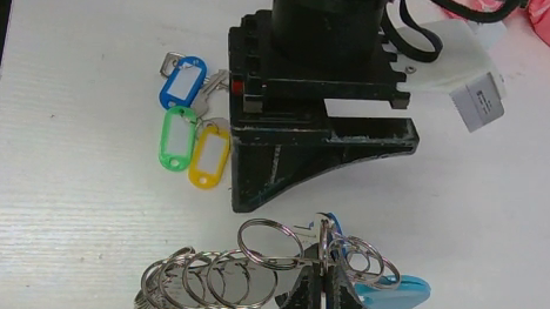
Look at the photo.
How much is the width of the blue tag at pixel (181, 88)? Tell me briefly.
Around 2.4 cm across.
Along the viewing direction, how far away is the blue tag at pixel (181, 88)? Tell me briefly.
Roughly 33.3 cm from the viewpoint.
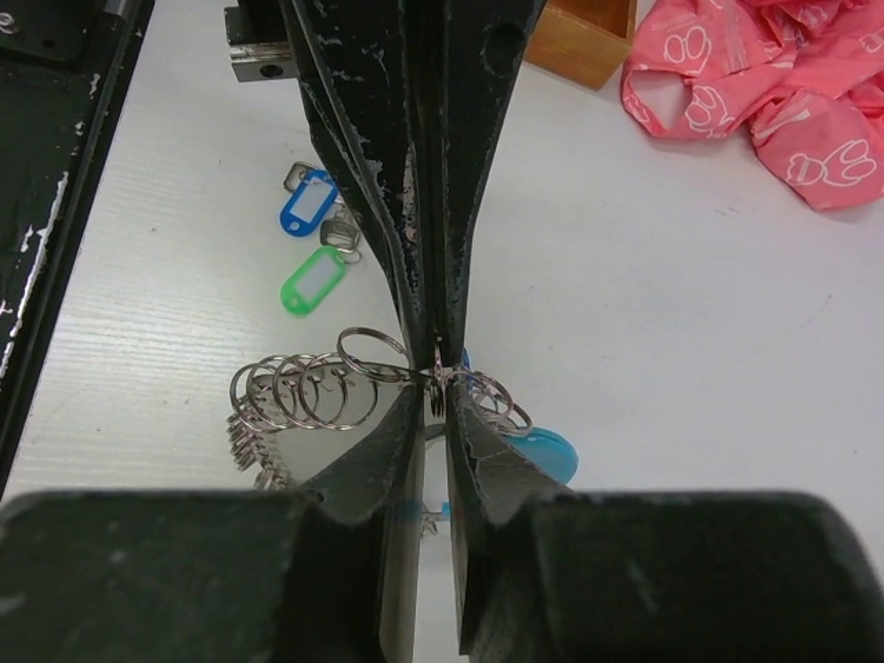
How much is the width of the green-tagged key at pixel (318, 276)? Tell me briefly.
Around 2.1 cm across.
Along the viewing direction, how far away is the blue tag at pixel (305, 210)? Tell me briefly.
Roughly 32.8 cm from the viewpoint.
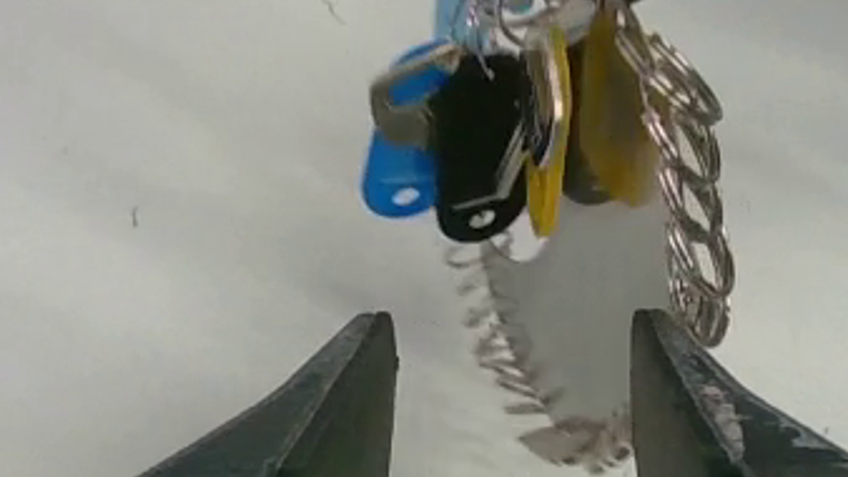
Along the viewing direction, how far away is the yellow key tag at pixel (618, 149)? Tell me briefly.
Roughly 16.8 cm from the viewpoint.
